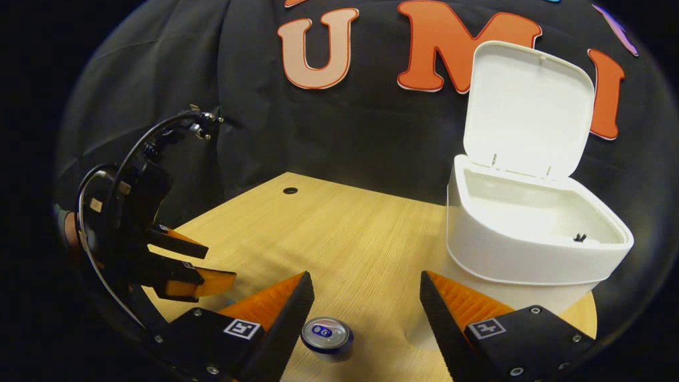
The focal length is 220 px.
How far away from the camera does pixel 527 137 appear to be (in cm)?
19.9

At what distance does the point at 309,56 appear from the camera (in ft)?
1.74

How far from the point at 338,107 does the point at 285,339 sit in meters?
0.64

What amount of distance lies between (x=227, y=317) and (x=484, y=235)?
0.16m

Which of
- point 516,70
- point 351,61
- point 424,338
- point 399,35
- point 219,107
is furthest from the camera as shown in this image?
point 219,107

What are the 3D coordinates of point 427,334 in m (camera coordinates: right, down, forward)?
(0.107, 0.217, 0.202)

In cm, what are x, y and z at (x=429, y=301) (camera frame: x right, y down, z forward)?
(5.5, 8.2, 11.2)

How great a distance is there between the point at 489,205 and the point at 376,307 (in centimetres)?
27.6

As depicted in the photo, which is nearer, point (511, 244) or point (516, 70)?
point (511, 244)

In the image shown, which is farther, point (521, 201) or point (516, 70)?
point (521, 201)

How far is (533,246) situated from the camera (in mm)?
91

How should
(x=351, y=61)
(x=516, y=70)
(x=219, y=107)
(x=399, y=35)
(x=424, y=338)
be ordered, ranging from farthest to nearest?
(x=219, y=107), (x=351, y=61), (x=399, y=35), (x=424, y=338), (x=516, y=70)

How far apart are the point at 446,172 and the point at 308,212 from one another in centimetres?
42.5

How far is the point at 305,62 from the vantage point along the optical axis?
551 millimetres

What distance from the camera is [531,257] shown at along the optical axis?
0.09 m

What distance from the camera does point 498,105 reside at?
202mm

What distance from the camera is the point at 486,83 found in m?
0.19

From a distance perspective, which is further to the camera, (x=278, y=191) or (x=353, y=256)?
(x=278, y=191)

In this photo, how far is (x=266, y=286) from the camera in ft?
1.22

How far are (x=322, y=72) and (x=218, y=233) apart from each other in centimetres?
60.2

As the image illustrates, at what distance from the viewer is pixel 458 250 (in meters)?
0.14

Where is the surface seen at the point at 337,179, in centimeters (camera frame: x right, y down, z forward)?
(-0.7, -4.8, 80.0)

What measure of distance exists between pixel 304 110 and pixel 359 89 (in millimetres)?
222
